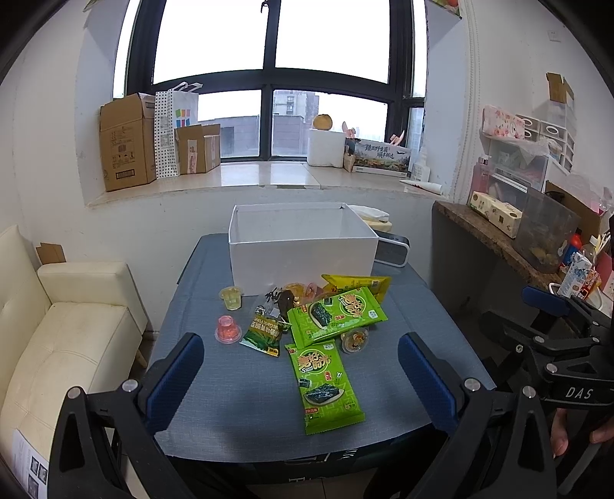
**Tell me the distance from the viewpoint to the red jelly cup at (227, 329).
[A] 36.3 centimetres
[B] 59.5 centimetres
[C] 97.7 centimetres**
A

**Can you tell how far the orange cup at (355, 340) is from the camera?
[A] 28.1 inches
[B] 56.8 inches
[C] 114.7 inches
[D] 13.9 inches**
D

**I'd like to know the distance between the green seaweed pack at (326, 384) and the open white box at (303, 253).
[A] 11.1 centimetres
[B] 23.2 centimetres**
B

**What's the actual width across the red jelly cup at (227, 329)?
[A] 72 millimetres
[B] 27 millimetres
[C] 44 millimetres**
C

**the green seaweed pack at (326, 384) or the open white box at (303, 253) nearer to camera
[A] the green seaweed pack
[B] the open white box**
A

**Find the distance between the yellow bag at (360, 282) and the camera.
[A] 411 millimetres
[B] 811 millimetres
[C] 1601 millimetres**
A

